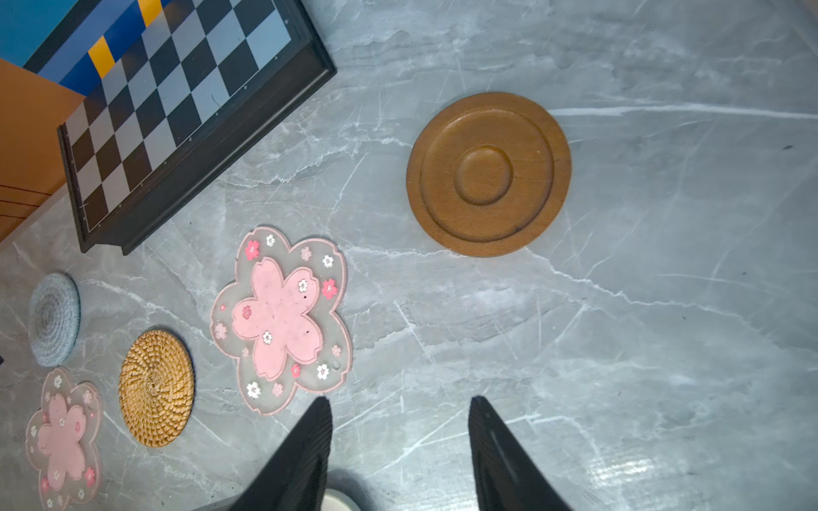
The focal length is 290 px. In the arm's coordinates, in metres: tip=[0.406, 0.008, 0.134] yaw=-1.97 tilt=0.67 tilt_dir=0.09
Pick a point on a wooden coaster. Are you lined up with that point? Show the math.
Wooden coaster: at (490, 160)
Going straight down, the gripper lands at: (453, 340)
Gap right in the picture ~ 0.030 m
Gap up in the picture ~ 0.120 m
Picture right, in the arm's axes = (cos(yaw), sin(yaw)) = (cos(-1.97), sin(-1.97)) = (-0.389, -0.921)
Picture up, in the arm's axes = (-sin(yaw), cos(yaw)) = (0.921, -0.389)
Move = gap right * picture right + gap up * picture up = 0.030 * (-0.389, -0.921) + 0.120 * (0.921, -0.389) = (0.099, -0.074) m
Target = tip + move = (0.406, 0.008) + (0.099, -0.074) = (0.505, -0.066) m
Distance to move = sqrt(0.099**2 + (-0.074)**2) = 0.124 m
Lined up (within 0.02 m)? 0.124 >= 0.02, so no
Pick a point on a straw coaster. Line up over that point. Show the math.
Straw coaster: at (157, 369)
Going straight down, the gripper lands at: (453, 340)
Gap right in the picture ~ -0.302 m
Gap up in the picture ~ -0.044 m
Picture right, in the arm's axes = (cos(yaw), sin(yaw)) = (cos(-1.97), sin(-1.97)) = (-0.389, -0.921)
Picture up, in the arm's axes = (-sin(yaw), cos(yaw)) = (0.921, -0.389)
Move = gap right * picture right + gap up * picture up = -0.302 * (-0.389, -0.921) + (-0.044) * (0.921, -0.389) = (0.077, 0.295) m
Target = tip + move = (0.406, 0.008) + (0.077, 0.295) = (0.483, 0.303) m
Distance to move = sqrt(0.077**2 + 0.295**2) = 0.305 m
Lined up before the move (within 0.02 m)? 0.305 >= 0.02, so no
